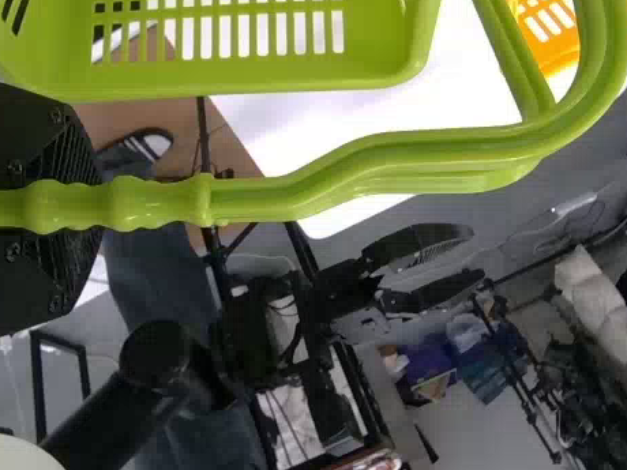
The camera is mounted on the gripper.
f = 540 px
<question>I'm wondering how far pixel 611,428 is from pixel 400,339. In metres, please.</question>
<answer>1.540 metres</answer>
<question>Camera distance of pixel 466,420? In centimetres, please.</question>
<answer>466.9 centimetres</answer>
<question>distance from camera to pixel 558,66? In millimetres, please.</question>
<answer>469 millimetres</answer>
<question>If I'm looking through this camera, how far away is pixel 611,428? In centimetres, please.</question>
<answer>280.3 centimetres</answer>
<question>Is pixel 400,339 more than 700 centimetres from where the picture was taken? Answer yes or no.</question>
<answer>no</answer>
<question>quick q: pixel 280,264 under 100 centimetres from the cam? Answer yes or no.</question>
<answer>no</answer>
